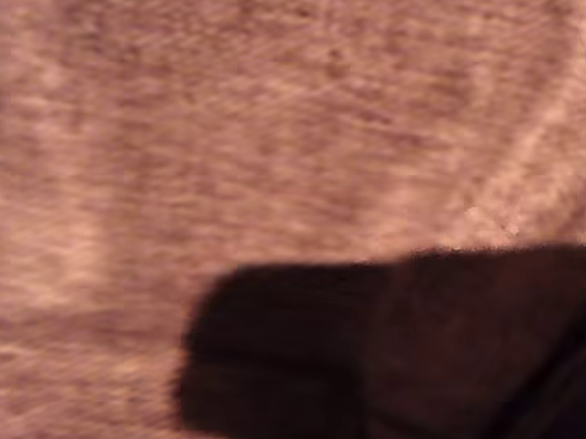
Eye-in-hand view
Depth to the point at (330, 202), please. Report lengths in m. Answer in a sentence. The depth is 0.13 meters.
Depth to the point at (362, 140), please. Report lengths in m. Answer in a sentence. The depth is 0.13 meters.
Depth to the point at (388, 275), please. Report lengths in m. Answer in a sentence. The depth is 0.12 meters.
